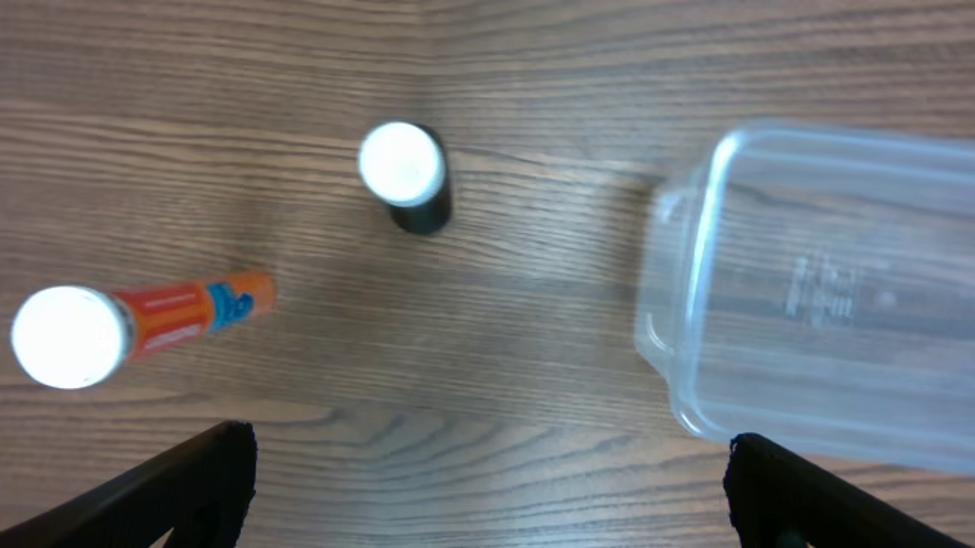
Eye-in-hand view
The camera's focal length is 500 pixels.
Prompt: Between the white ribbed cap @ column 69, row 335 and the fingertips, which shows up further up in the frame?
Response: the white ribbed cap @ column 69, row 335

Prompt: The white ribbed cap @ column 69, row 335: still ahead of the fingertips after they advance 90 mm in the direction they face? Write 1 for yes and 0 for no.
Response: 0

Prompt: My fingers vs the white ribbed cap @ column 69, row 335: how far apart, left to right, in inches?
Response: left: 5.3 in

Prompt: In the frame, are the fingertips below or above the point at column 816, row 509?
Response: above

